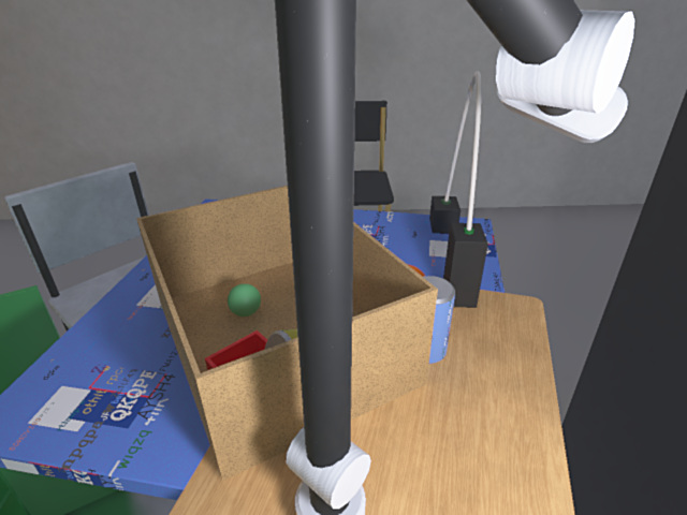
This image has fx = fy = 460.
- From this vantage point, how far off is the spot at (350, 457)?
- The distance from the camera to the spot at (350, 457) is 42.4 centimeters.
- how much behind the spot at (227, 313) is the spot at (637, 502)
- The depth gap between the spot at (227, 313) and the farther spot at (637, 502) is 14.1 centimeters.
- How far does the camera sit from the ball at (244, 299)?
- The ball at (244, 299) appears at a camera distance of 75.4 centimeters.
- How much distance separates the camera from the spot at (555, 342)?
- Measured from the camera, the spot at (555, 342) is 206.1 centimeters away.
- So how far away from us is the spot at (673, 471) in this picture?
- Along the camera's viewing axis, the spot at (673, 471) is 82.1 centimeters out.
- Work out how far the spot at (365, 193) is from the camera's viewpoint.
- In camera coordinates, the spot at (365, 193) has a depth of 236.0 centimeters.
- Depth of the spot at (282, 262) from the viewer?
- The spot at (282, 262) sits 92.2 centimeters from the camera.
